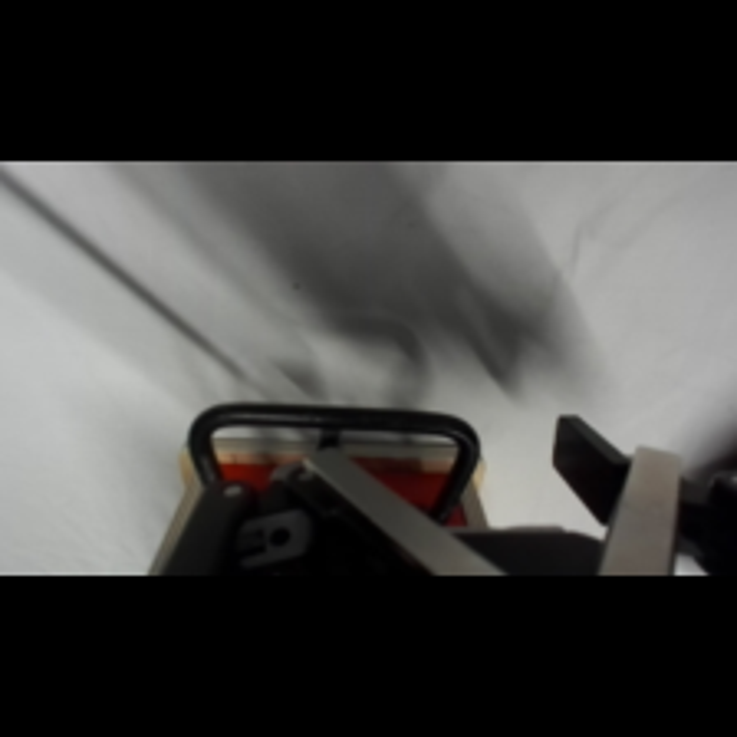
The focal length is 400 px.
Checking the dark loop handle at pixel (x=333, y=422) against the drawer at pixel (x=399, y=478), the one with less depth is the dark loop handle.
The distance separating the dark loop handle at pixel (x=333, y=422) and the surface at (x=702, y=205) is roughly 0.156m.
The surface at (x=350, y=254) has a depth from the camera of 0.152m.
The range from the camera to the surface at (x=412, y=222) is 0.146m.
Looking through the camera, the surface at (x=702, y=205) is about 0.146m away.
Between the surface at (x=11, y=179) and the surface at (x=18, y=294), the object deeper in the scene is the surface at (x=18, y=294).
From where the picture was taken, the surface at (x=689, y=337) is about 0.176m away.
